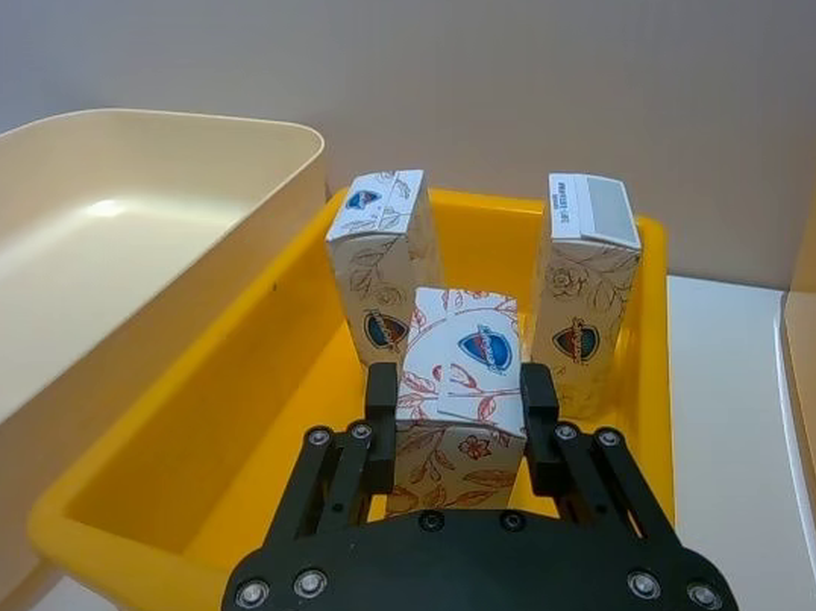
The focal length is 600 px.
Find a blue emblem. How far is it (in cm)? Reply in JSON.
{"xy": [486, 346], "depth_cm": 17.5}
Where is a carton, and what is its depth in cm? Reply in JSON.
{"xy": [458, 396], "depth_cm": 16.3}
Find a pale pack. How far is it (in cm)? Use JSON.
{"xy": [381, 240], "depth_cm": 23.7}
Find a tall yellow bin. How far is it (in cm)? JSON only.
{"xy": [152, 517], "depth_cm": 21.1}
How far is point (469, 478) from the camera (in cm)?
16.8
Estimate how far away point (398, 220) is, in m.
0.242
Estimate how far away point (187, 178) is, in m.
0.470
